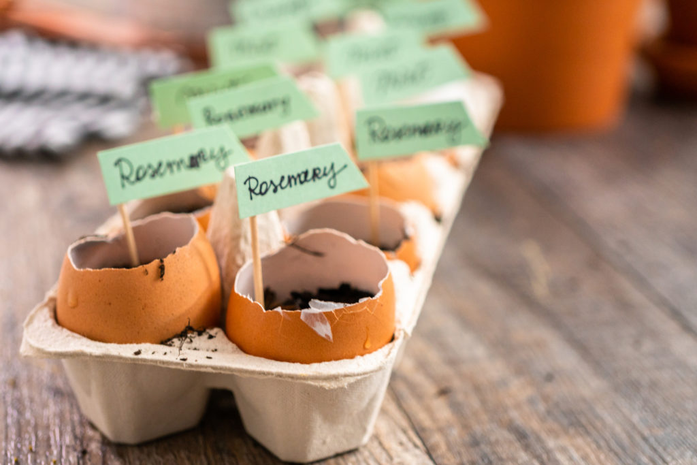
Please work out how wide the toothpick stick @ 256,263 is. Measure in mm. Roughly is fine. 2
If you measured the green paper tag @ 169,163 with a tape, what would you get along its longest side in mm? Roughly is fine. 41
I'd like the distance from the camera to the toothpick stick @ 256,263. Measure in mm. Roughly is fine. 258
